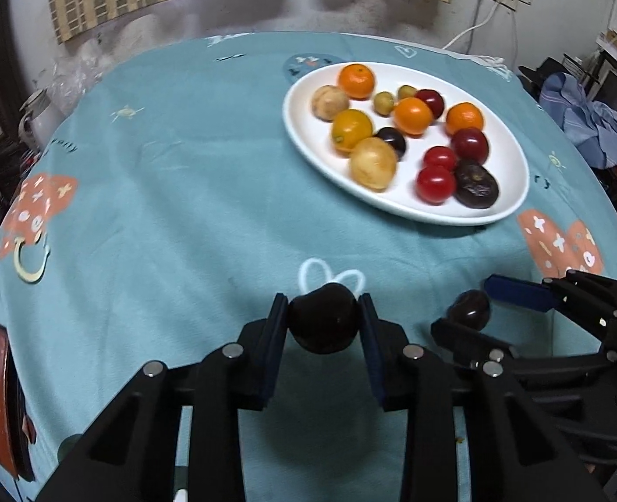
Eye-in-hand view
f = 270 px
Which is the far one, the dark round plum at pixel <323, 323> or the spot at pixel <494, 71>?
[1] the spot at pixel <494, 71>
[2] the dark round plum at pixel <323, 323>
[1] the spot at pixel <494, 71>
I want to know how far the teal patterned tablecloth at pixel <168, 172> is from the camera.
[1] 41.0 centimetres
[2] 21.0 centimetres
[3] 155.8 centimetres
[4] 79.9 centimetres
[2] 21.0 centimetres
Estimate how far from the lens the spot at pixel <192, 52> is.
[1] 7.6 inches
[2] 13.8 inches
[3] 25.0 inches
[2] 13.8 inches
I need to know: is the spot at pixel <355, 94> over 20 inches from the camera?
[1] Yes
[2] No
[2] No
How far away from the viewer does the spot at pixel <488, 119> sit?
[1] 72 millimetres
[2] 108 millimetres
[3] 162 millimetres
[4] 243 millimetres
[4] 243 millimetres
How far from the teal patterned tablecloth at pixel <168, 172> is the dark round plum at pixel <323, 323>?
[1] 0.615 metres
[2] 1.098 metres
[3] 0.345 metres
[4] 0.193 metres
[4] 0.193 metres
